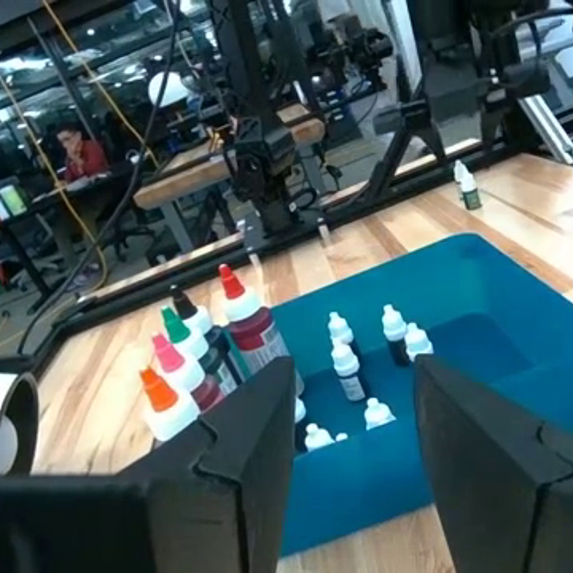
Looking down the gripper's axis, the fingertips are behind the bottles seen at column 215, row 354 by 9.0 inches.
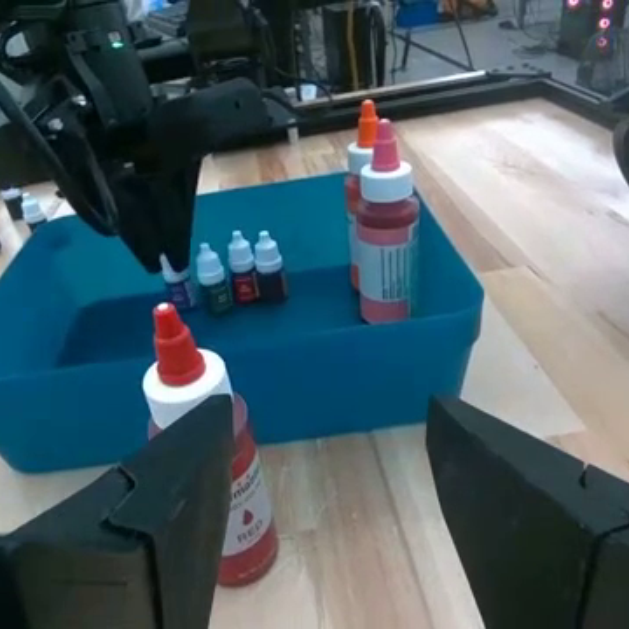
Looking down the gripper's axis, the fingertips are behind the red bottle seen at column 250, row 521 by 2.9 inches.
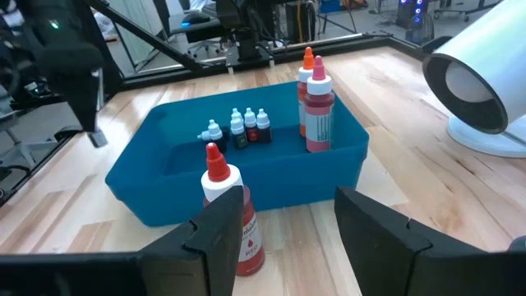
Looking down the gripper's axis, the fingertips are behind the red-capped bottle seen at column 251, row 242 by 2.8 inches.
